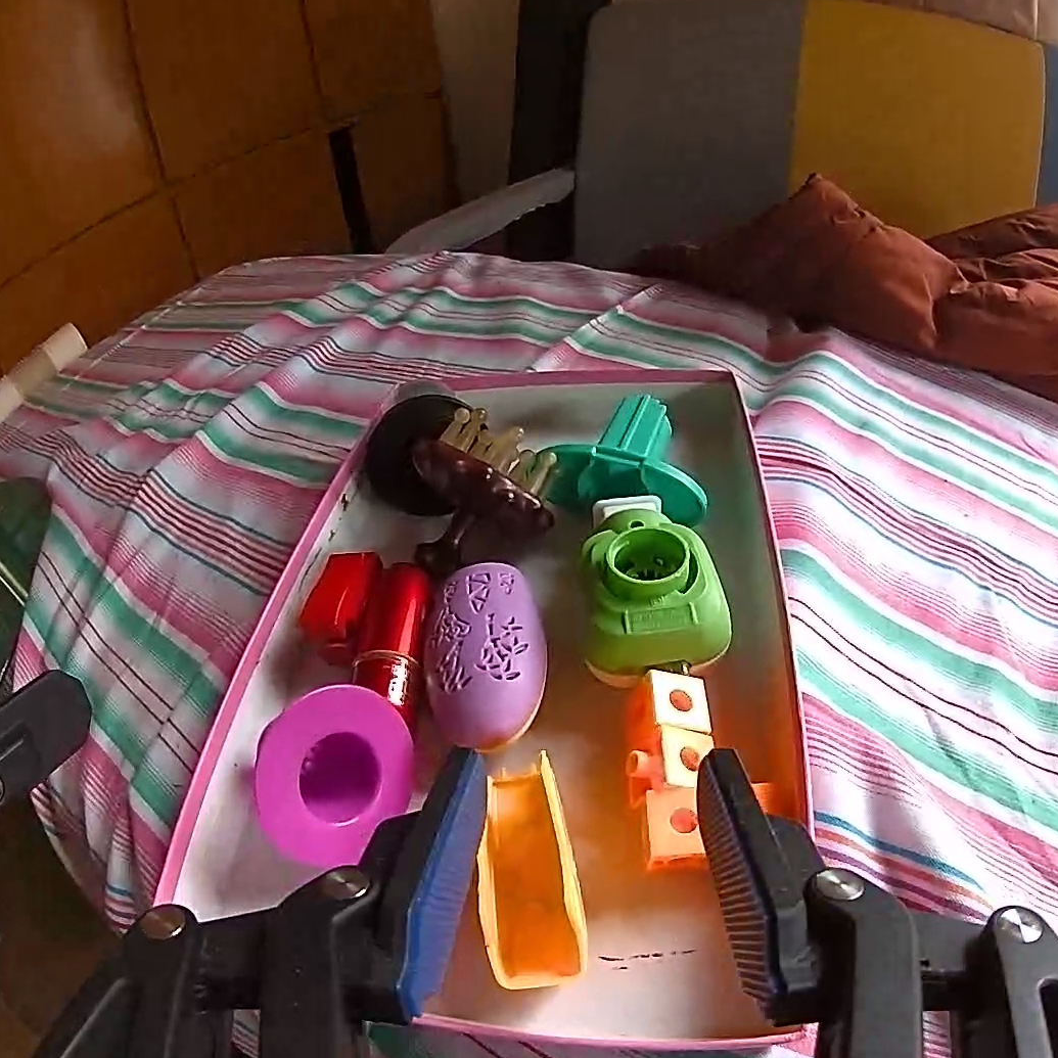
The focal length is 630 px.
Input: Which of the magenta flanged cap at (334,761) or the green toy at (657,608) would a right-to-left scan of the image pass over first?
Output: the green toy
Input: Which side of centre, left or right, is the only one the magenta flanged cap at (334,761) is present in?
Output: left
